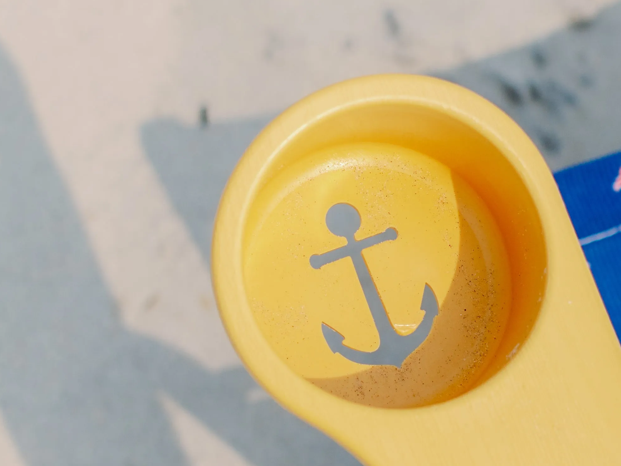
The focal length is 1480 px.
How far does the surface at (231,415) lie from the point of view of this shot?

Around 51 centimetres

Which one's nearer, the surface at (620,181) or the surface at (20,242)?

The surface at (620,181)

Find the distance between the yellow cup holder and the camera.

Around 38 centimetres

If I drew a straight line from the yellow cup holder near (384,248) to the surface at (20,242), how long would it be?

Around 19 centimetres

